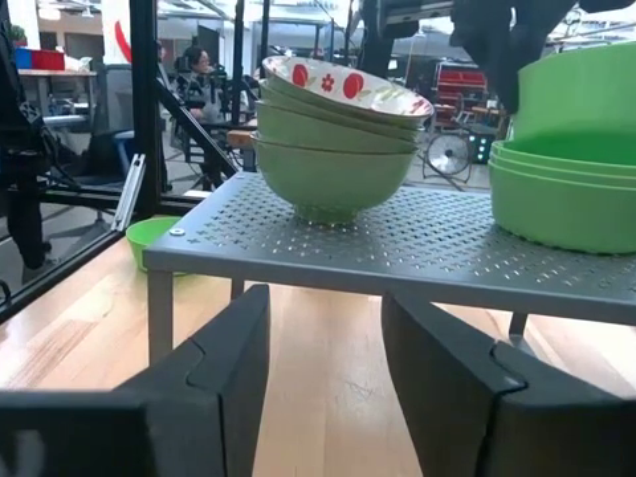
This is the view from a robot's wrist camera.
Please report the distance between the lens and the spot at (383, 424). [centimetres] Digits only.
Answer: 35.5
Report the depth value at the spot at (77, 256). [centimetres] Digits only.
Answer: 60.4
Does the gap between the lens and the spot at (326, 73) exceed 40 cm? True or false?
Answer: false
